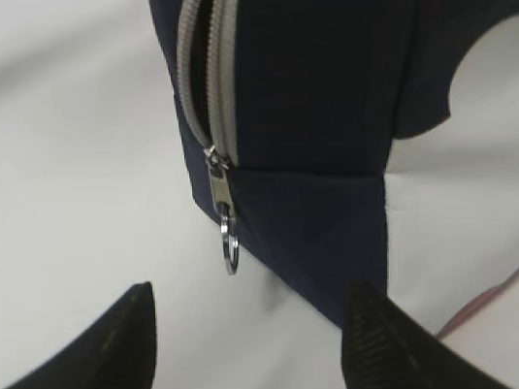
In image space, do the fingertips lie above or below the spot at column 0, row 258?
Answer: Below
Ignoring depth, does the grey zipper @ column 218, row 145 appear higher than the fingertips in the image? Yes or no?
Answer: Yes
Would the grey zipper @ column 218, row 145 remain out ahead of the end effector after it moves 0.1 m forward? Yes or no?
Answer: No
